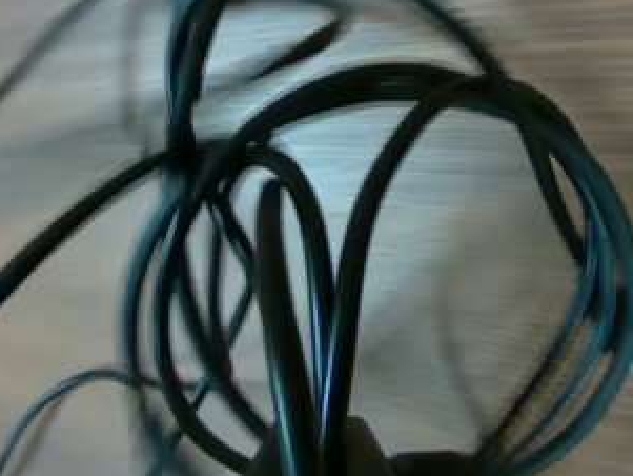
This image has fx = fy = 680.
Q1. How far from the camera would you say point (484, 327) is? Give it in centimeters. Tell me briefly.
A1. In this image, the depth of point (484, 327) is roughly 17.4 cm.

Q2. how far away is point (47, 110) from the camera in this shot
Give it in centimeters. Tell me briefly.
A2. Along the camera's viewing axis, point (47, 110) is 27.7 cm out.

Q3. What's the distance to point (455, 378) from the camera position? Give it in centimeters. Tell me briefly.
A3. Point (455, 378) is at a depth of 17.8 cm.

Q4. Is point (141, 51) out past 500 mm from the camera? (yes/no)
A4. no

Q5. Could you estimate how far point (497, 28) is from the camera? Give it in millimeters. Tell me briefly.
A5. Point (497, 28) appears at a camera distance of 171 mm.

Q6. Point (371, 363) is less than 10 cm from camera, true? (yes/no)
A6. no

